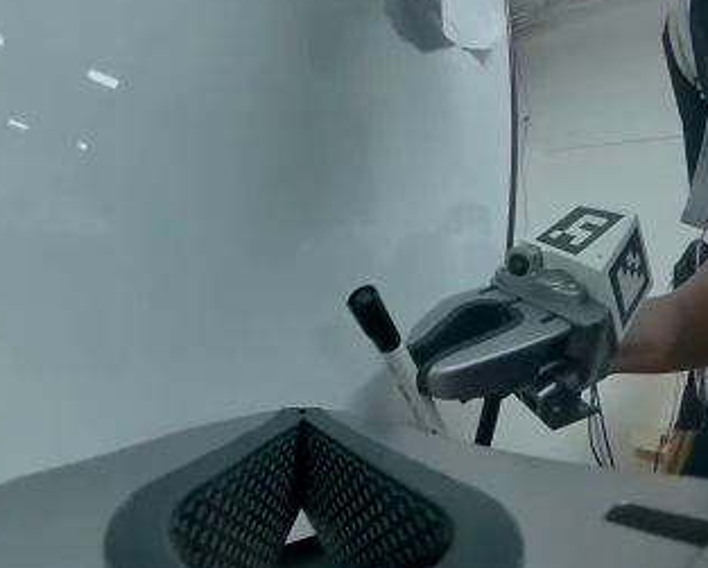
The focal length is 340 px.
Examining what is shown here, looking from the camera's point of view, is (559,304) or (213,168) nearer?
(213,168)

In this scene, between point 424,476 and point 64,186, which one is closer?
point 424,476

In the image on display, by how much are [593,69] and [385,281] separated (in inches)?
103.03

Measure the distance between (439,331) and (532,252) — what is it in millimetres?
90

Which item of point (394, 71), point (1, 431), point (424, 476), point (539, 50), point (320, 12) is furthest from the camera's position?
point (539, 50)

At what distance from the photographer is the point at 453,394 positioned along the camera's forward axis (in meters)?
0.200

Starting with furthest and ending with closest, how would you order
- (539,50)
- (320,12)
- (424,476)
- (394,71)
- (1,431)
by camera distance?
(539,50) > (394,71) > (320,12) > (1,431) > (424,476)

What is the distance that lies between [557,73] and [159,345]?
2781 millimetres

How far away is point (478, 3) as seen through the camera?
39.2 cm

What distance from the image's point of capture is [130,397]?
0.143 meters

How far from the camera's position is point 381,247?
0.887 feet

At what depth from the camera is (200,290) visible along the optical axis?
0.549 ft

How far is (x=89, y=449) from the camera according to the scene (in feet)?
0.424

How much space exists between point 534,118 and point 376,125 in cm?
237.4

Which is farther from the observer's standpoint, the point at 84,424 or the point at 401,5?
the point at 401,5

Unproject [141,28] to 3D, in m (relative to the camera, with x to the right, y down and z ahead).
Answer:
(-0.105, -0.129, 0.122)

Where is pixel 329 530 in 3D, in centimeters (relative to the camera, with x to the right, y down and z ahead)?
(-0.5, 7.7, 9.6)

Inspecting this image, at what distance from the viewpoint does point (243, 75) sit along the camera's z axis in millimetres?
169

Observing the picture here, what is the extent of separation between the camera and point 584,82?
1860mm

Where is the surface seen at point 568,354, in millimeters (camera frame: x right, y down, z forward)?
(139, 47, 210)

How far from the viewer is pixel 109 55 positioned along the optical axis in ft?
0.377

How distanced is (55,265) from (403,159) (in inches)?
10.40

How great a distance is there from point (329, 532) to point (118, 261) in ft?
0.458
